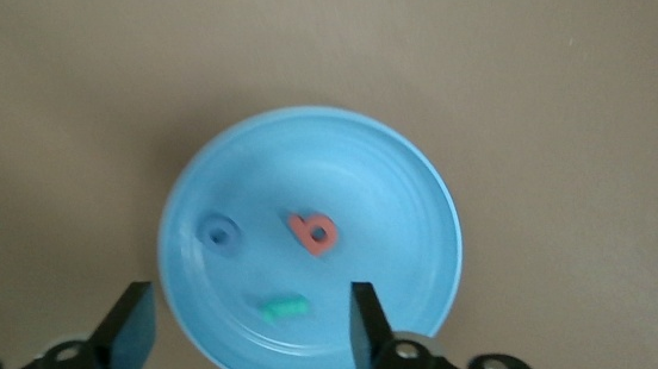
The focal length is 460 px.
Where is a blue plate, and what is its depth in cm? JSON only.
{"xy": [256, 276], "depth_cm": 32.6}
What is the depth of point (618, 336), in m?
0.335
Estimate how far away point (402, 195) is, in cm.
31.7
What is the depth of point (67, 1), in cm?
31.0
